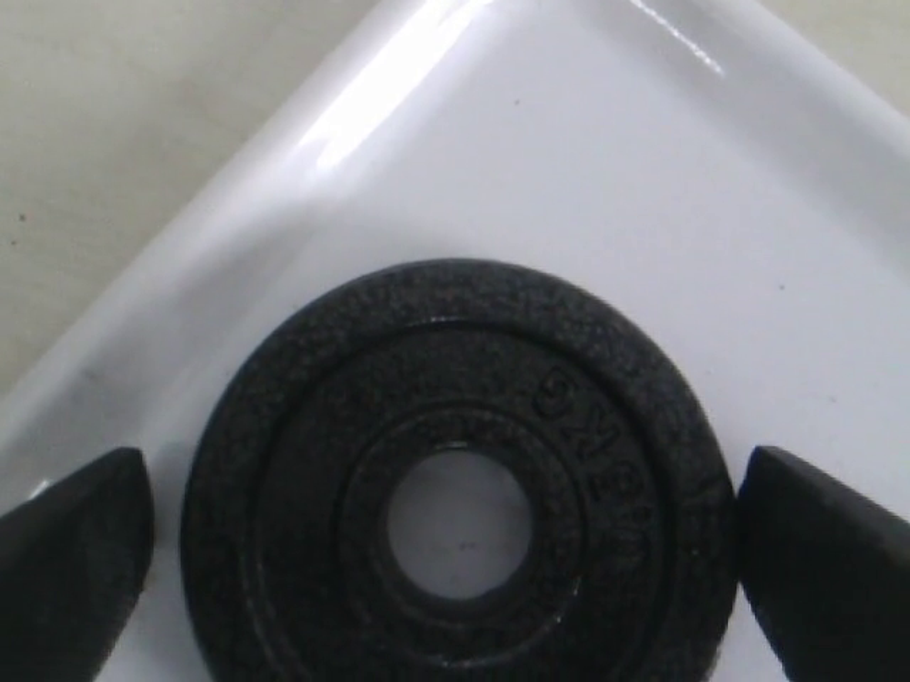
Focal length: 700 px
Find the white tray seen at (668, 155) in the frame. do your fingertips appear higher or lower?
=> lower
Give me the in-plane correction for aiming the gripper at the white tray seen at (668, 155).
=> 0.043m to the right; 0.052m up
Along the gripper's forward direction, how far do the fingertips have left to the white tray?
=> about 0.036m
